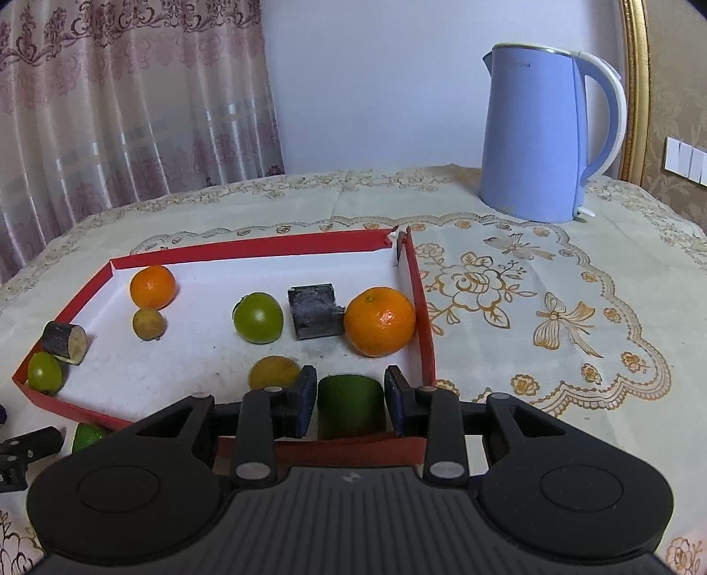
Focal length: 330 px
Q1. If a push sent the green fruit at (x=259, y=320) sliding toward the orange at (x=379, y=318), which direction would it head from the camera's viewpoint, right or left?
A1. Right.

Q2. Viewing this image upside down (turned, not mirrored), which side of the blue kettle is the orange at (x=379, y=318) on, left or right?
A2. Right.

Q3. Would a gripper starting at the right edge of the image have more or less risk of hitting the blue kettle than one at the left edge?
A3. More.

